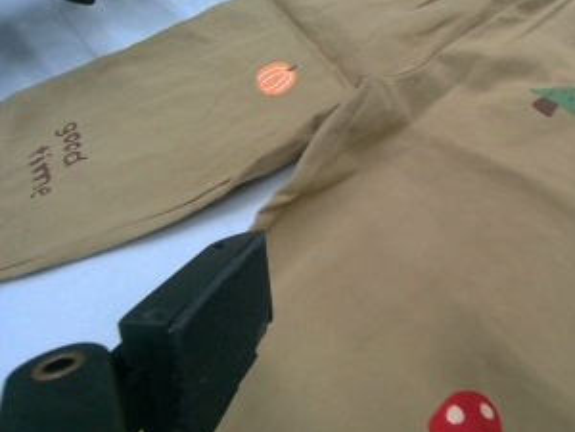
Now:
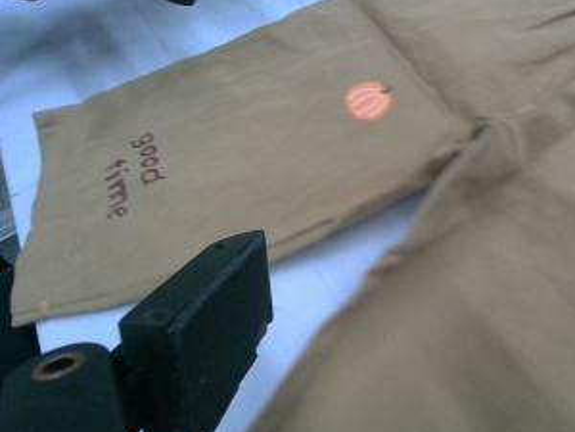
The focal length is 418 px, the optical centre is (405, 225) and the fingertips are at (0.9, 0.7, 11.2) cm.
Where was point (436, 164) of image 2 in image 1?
[321, 118]
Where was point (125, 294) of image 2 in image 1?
[47, 258]
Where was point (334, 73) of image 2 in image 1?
[246, 58]
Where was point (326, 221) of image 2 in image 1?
[230, 178]
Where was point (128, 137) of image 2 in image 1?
[52, 128]
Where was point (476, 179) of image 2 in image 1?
[355, 127]
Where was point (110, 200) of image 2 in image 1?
[34, 182]
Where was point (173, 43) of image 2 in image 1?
[92, 43]
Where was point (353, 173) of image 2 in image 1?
[257, 138]
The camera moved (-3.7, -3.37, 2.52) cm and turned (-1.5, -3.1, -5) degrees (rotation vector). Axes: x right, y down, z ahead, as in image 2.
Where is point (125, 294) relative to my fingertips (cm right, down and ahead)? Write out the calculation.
Match in image 1: (47, 258)
Lens distortion: small
Without the rotation = (47, 258) rotated by (1.5, 3.1, 5) degrees = (84, 217)
Parallax in y = 217 - 294 = -77 px
Pixels from centre = 217 - 225 = -8 px
Depth = (focal length * move down - pixels from centre * move ahead) / parallax = (418 * (-3.37) - (-8) * 2.52) / (-77) = (-1408.66 - (-20.16)) / (-77) = -1388.5 / (-77) = 18.0 cm
Right of the camera ~ -12.2 cm
Down from the camera ~ 3.0 cm
Offset = (right, down, depth) - fingertips = (-12.2, 3.0, 18.0) - (0.9, 0.7, 11.2) = (-13.1, 2.3, 6.8) cm
Is that point where the fingertips would close? no
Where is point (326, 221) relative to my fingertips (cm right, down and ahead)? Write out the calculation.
Match in image 1: (230, 178)
Lens distortion: small
Without the rotation = (230, 178) rotated by (1.5, 3.1, 5) degrees = (261, 154)
Parallax in y = 154 - 221 = -67 px
Pixels from centre = 154 - 225 = -71 px
Depth = (focal length * move down - pixels from centre * move ahead) / parallax = (418 * (-3.37) - (-71) * 2.52) / (-67) = (-1408.66 - (-178.92)) / (-67) = -1229.74 / (-67) = 18.4 cm
Right of the camera = (x - centre x) * depth / focal length = (326 - 405) * 18.4 / 418 = -3.5 cm
Down from the camera = (y - centre y) * depth / focal length = (221 - 225) * 18.4 / 418 = -0.2 cm
Offset = (right, down, depth) - fingertips = (-3.5, -0.2, 18.4) - (0.9, 0.7, 11.2) = (-4.4, -0.9, 7.2) cm
Is that point where the fingertips would close? no
